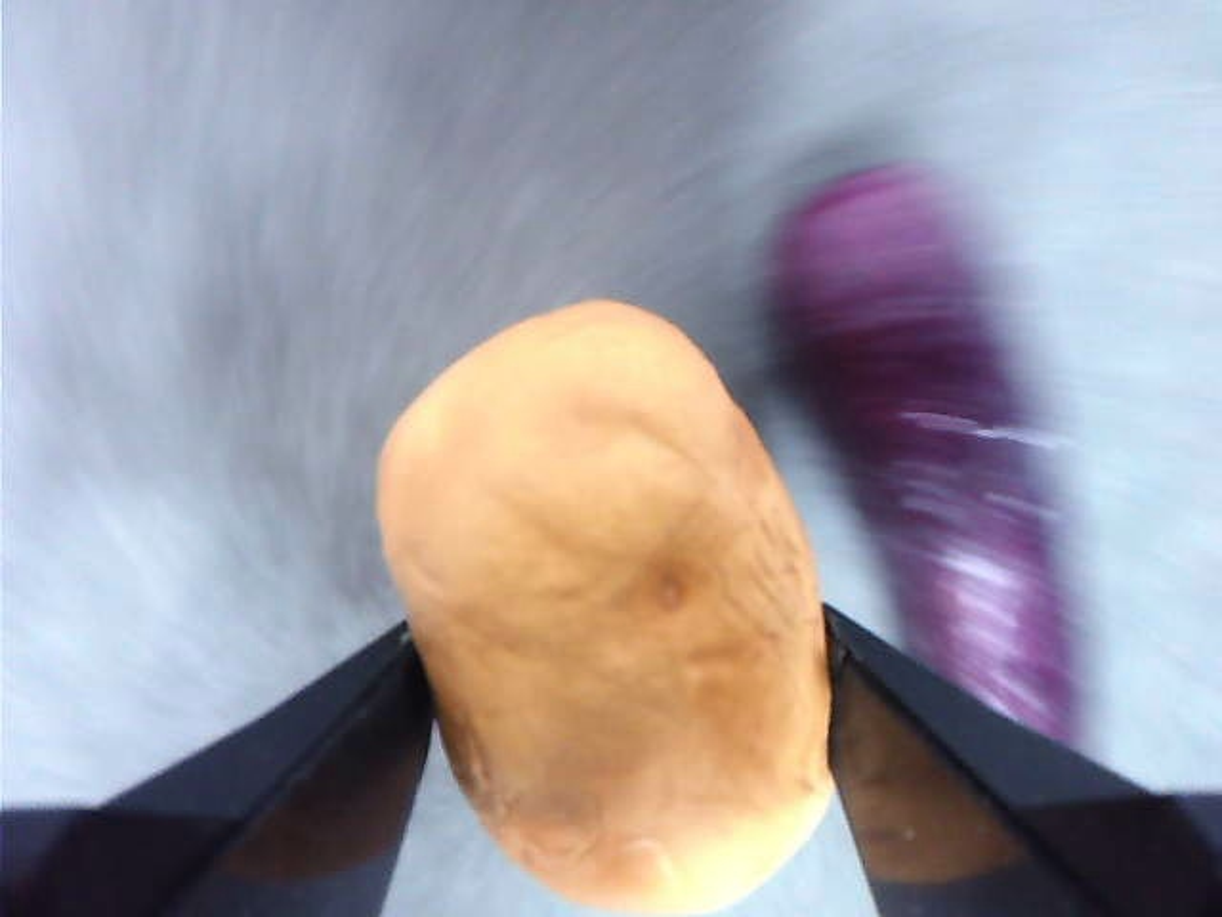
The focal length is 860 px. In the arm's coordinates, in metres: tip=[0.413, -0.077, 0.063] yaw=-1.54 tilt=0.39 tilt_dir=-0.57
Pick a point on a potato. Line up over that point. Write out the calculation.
Potato: at (611, 612)
Where the gripper would land: (624, 635)
Offset right in the picture ~ -0.008 m
Offset up in the picture ~ 0.011 m
Picture right, in the arm's axes = (cos(yaw), sin(yaw)) = (cos(-1.54), sin(-1.54)) = (0.031, -1.000)
Picture up, in the arm's axes = (-sin(yaw), cos(yaw)) = (1.000, 0.031)
Move = offset right * picture right + offset up * picture up = -0.008 * (0.031, -1.000) + 0.011 * (1.000, 0.031) = (0.011, 0.008) m
New position = tip + move = (0.413, -0.077) + (0.011, 0.008) = (0.424, -0.069) m
Length of the move = sqrt(0.011**2 + 0.008**2) = 0.014 m
Lined up before the move (within 0.02 m)? 0.014 < 0.02, so yes
